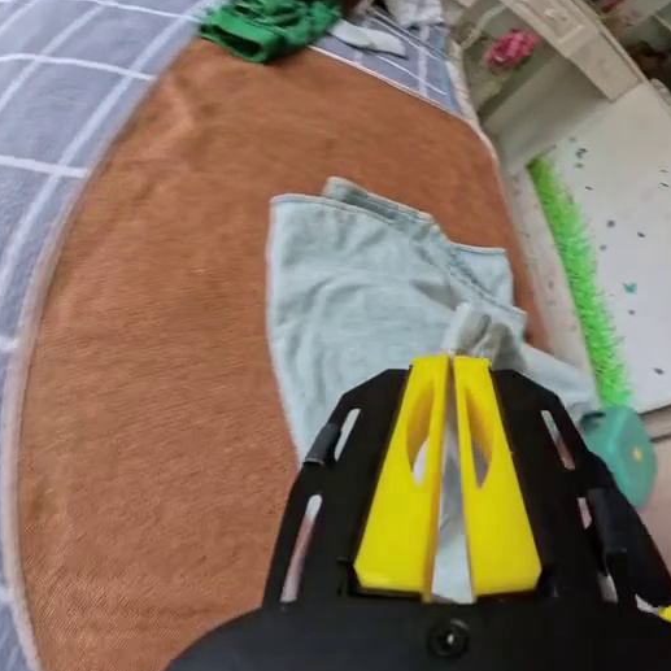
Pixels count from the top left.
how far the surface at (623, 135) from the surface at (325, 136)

188.4 centimetres

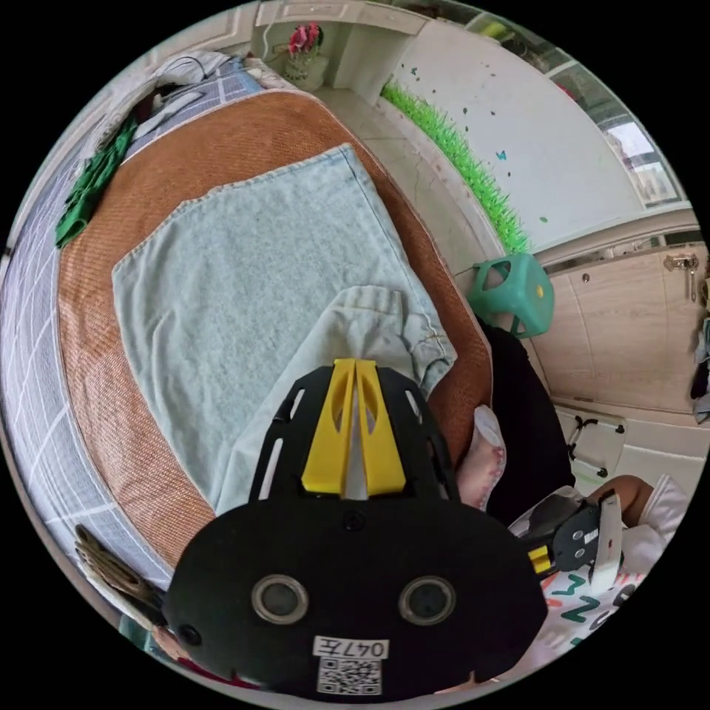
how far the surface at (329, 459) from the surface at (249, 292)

25.0 centimetres

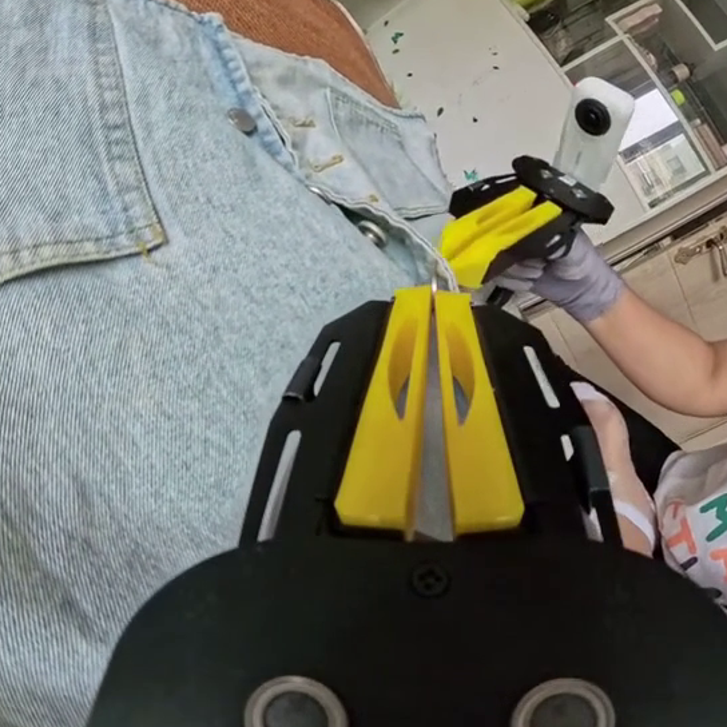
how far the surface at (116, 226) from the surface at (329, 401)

14.8 centimetres

